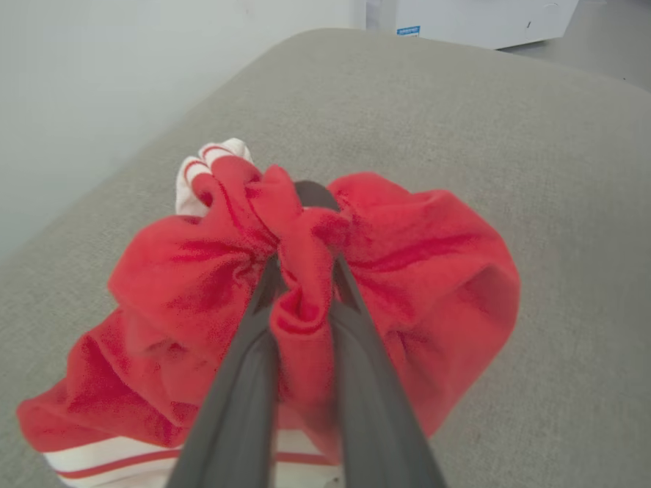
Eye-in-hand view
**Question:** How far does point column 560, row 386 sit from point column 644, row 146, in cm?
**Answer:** 27.5 centimetres

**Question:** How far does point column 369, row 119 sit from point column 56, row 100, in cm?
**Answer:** 35.5 centimetres

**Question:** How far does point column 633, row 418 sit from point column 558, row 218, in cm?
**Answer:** 14.1 centimetres

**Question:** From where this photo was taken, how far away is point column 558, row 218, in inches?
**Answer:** 10.7 inches

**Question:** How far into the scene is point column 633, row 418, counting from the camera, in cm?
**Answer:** 18.9 centimetres

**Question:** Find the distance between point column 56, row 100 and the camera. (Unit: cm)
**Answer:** 39.4 centimetres

